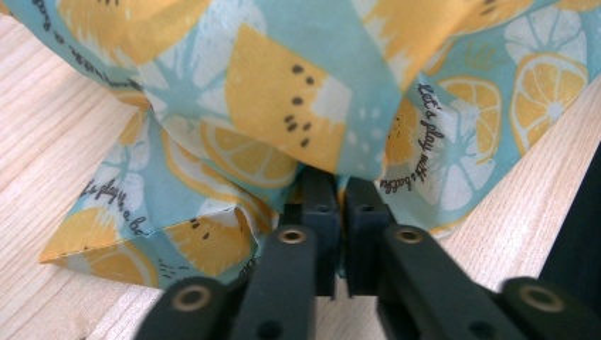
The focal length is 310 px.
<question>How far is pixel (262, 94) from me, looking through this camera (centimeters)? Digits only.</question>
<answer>7.4</answer>
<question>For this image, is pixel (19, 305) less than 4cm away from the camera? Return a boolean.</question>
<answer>false</answer>
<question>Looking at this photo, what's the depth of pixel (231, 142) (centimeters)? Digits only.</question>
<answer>7.3</answer>
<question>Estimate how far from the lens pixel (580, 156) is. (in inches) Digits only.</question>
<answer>5.0</answer>
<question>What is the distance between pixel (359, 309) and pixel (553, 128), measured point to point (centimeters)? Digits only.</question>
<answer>11.3</answer>
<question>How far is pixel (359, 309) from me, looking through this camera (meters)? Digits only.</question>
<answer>0.108</answer>
